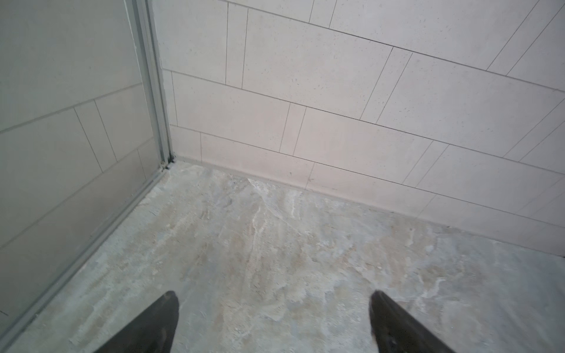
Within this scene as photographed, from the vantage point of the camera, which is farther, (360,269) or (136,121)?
(136,121)

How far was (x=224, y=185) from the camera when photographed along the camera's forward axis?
0.49m

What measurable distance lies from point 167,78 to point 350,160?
18.54 inches

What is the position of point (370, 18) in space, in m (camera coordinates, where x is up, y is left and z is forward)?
(0.276, -0.170, 0.344)

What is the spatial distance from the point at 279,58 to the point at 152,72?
0.895 feet

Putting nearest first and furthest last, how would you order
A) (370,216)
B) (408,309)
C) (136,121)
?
1. (408,309)
2. (136,121)
3. (370,216)

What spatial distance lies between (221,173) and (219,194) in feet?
0.25

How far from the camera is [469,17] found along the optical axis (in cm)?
32.7

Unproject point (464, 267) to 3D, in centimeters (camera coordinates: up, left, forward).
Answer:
(-17.0, -44.3, 45.3)

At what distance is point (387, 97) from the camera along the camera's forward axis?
1.345 ft

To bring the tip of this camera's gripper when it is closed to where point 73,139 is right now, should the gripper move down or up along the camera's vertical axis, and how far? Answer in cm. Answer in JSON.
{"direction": "up", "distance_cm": 12.6}

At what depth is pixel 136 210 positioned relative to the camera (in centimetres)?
38.8

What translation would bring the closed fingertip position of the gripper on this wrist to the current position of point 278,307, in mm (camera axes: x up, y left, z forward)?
(-126, -10, 220)

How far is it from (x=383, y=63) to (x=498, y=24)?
6.68 inches

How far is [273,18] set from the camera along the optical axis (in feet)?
1.19

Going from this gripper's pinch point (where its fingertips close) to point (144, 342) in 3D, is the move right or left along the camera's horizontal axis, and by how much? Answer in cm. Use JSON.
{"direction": "left", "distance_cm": 4.4}

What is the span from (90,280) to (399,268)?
1.800 feet

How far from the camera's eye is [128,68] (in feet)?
1.26

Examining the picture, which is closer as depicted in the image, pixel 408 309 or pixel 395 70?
pixel 408 309

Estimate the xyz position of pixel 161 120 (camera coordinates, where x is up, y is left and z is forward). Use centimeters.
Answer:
(15.5, 27.3, 48.6)

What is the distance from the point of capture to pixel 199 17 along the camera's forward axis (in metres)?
0.38

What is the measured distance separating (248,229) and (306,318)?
0.592 ft

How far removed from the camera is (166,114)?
0.49 m

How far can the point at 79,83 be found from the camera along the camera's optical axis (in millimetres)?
309

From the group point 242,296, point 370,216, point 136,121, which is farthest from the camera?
point 370,216

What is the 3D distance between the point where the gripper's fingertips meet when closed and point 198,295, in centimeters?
25.9

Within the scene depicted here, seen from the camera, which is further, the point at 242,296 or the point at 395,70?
the point at 395,70
